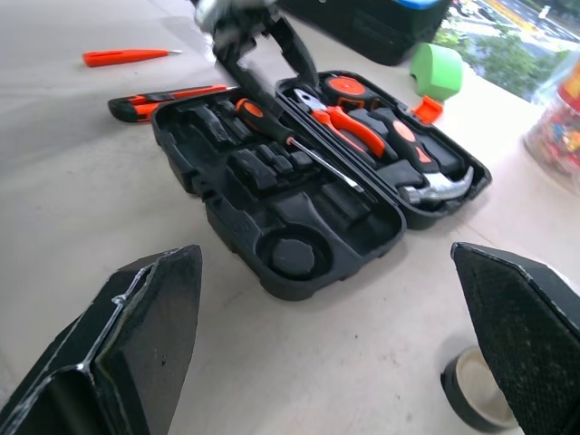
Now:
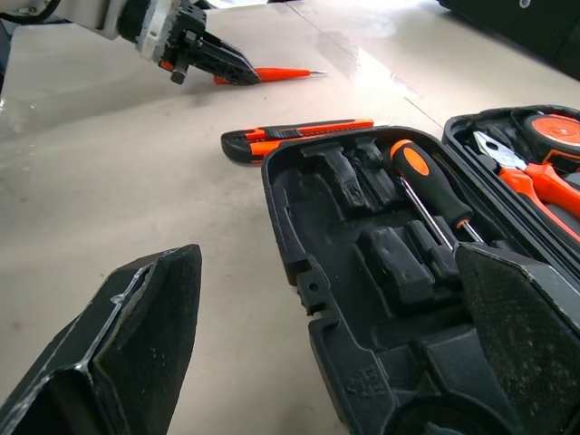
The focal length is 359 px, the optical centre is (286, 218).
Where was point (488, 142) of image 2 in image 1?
[303, 95]
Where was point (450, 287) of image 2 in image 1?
[287, 178]
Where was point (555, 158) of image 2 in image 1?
[343, 102]
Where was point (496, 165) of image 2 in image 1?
[308, 108]
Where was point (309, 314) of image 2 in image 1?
[203, 200]
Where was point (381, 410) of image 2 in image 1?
[254, 237]
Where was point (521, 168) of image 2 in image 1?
[323, 109]
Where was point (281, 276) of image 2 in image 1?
[179, 190]
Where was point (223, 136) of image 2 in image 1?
[109, 102]
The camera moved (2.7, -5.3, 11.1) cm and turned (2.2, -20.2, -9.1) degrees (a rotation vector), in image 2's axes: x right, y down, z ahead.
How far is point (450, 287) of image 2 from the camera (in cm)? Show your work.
In image 1: (287, 178)
Lens distortion: small
With the camera's turn undone = (287, 178) rotated by (-2.2, 20.2, 9.1) degrees = (424, 201)
Shift in y = 201 - 287 = -86 px
Pixels from centre = 201 - 218 = -17 px
Depth = (focal length · move down - pixels from centre · move ahead) / shift = (359 · (-5.3) - (-17) · 11.1) / (-86) = (-1902.7 - (-188.7)) / (-86) = -1714 / (-86) = 19.9 cm
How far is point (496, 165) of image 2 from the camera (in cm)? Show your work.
In image 1: (308, 108)
Lens distortion: small
With the camera's turn undone = (308, 108) rotated by (-2.2, 20.2, 9.1) degrees = (460, 129)
Shift in x = 460 - 496 = -36 px
Pixels from centre = 460 - 286 = 174 px
Depth = (focal length · move right - pixels from centre · move ahead) / shift = (359 · 2.7 - 174 · 11.1) / (-36) = (969.3 - 1931.4) / (-36) = -962.1 / (-36) = 26.7 cm
